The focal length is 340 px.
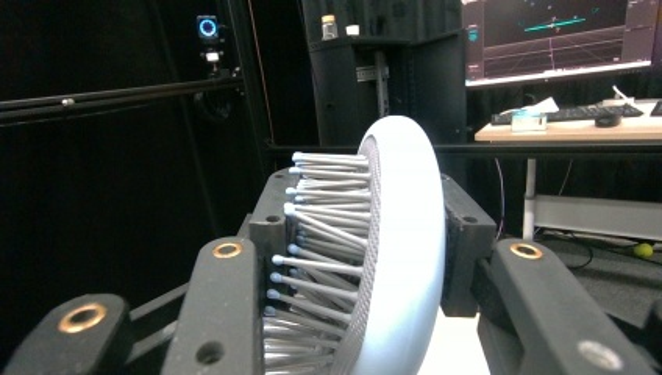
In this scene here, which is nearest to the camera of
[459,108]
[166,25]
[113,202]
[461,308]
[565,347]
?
[565,347]

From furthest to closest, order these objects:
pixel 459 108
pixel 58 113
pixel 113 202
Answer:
pixel 459 108 → pixel 113 202 → pixel 58 113

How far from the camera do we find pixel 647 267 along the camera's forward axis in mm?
1503

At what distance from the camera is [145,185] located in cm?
120.8

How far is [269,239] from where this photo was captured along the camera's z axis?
0.080 m

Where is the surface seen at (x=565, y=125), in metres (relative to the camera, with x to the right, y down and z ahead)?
(0.757, -0.197, 1.081)

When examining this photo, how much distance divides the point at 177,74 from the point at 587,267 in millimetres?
1961

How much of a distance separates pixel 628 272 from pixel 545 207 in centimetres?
47.6

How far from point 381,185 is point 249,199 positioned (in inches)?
62.55

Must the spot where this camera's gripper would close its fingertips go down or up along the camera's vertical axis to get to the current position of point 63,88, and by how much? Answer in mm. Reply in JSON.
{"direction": "up", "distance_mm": 291}

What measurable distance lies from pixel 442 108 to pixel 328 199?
158.5 cm

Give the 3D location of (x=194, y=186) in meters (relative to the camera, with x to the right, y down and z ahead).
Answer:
(-0.552, -0.002, 1.378)

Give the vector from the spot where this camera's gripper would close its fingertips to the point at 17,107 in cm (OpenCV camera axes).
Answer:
(-80.7, -21.2, 75.0)

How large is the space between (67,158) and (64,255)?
0.291 meters

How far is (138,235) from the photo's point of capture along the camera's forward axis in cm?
119.3

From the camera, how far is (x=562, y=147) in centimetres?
87.8

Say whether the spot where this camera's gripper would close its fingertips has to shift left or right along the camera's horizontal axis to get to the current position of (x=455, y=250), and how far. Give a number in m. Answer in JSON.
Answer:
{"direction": "right", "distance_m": 0.020}

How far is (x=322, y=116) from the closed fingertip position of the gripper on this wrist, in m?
1.397

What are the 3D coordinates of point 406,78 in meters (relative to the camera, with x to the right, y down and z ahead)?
(0.433, -0.613, 1.917)

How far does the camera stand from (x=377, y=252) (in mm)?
71

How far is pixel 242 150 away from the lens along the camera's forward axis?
61.30 inches

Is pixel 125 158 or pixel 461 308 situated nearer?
pixel 461 308

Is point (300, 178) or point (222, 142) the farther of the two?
point (222, 142)

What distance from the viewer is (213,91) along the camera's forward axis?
1382 millimetres

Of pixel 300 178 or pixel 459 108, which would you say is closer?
pixel 300 178

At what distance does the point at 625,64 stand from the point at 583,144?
57.4 centimetres

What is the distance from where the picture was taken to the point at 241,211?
1589 millimetres
